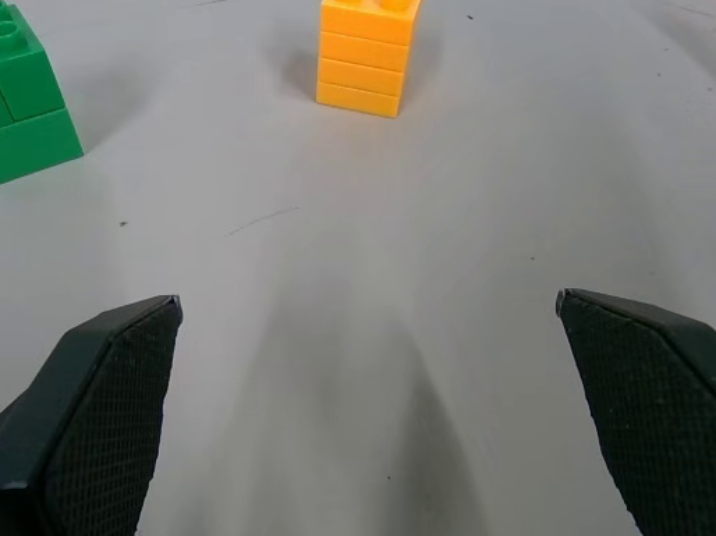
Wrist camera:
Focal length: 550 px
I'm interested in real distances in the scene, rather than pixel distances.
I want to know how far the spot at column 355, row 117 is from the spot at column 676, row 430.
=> 0.190 meters
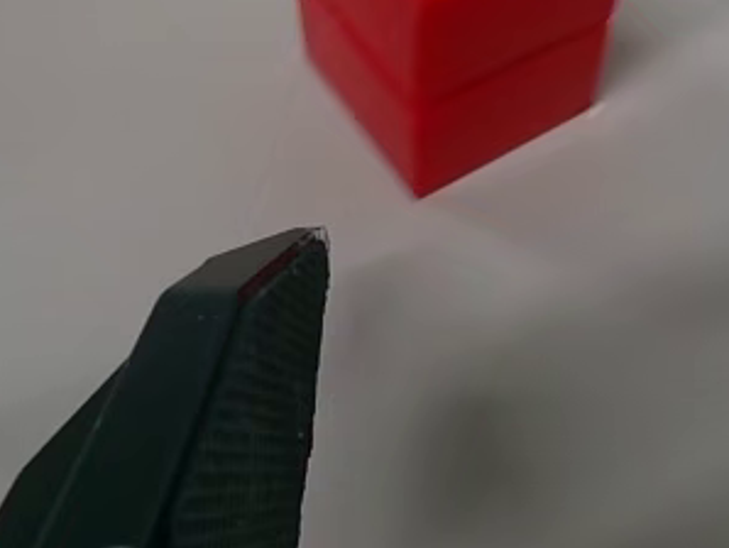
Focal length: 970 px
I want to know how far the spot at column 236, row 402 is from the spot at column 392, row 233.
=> 0.068 meters
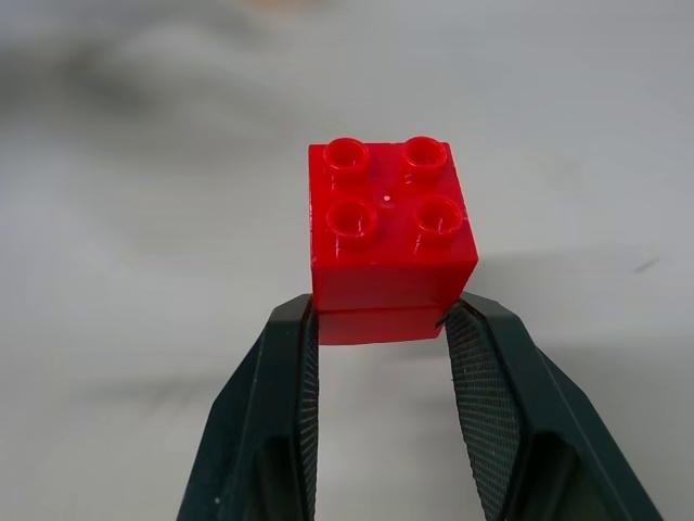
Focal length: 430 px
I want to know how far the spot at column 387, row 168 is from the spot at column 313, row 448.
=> 0.054 meters
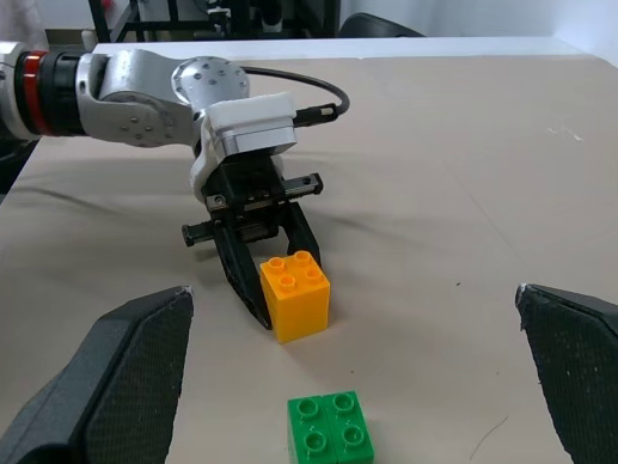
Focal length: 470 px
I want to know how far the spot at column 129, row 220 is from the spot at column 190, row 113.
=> 0.111 meters
